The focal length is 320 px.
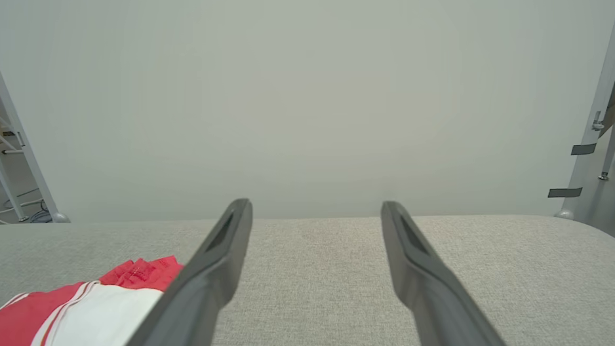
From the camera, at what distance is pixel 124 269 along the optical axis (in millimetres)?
317

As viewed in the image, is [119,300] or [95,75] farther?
[95,75]

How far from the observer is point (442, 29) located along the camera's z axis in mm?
552

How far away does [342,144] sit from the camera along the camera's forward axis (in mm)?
653

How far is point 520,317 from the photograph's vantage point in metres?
0.277

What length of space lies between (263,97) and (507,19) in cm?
44.4

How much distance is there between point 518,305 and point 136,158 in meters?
0.727

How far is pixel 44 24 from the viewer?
60.6 cm

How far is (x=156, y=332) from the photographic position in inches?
2.39

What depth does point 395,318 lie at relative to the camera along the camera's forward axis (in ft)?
0.918

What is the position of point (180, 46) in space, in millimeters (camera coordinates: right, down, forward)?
(-237, -237, 601)

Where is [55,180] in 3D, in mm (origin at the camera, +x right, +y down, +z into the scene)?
(-609, 18, 759)

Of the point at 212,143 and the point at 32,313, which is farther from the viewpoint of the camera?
the point at 212,143

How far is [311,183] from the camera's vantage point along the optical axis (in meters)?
0.696

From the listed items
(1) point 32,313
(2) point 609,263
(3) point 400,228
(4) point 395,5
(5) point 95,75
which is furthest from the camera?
(5) point 95,75

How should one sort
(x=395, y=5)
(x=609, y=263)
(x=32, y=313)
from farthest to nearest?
(x=395, y=5)
(x=609, y=263)
(x=32, y=313)

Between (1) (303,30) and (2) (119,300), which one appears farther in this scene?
(1) (303,30)

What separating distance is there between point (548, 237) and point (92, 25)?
82.1cm

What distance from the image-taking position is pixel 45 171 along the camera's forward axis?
0.750 metres

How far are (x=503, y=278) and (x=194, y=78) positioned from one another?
0.592 m

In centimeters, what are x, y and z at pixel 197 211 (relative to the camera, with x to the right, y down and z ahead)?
(-25.8, 9.2, 75.2)

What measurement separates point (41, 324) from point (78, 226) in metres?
0.274

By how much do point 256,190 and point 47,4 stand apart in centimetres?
53.5
